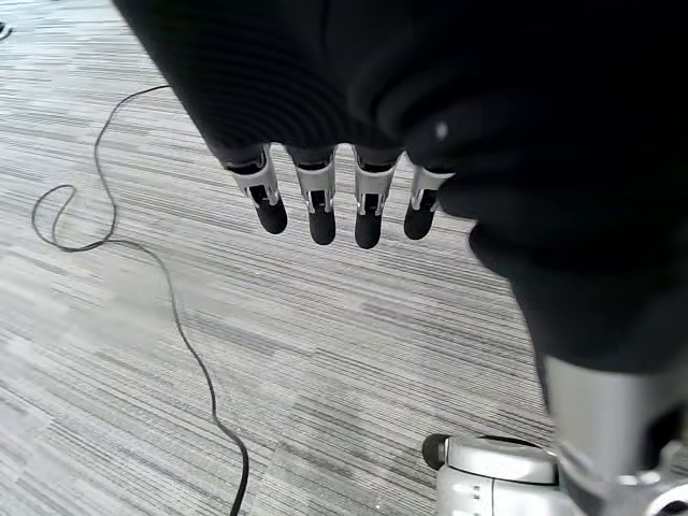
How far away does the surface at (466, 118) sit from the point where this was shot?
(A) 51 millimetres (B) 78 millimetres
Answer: A
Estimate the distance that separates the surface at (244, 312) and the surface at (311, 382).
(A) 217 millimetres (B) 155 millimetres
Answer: A
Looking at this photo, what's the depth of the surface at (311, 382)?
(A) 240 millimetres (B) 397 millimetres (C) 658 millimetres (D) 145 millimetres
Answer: C
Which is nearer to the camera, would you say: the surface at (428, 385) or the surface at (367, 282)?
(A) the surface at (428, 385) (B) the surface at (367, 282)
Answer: A
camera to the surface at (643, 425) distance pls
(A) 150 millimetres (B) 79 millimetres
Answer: B
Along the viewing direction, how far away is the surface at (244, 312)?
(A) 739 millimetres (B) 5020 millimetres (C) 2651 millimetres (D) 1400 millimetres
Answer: A
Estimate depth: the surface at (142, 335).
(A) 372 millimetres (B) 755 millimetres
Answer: B
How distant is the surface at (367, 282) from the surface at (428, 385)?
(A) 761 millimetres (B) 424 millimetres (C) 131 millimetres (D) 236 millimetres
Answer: D
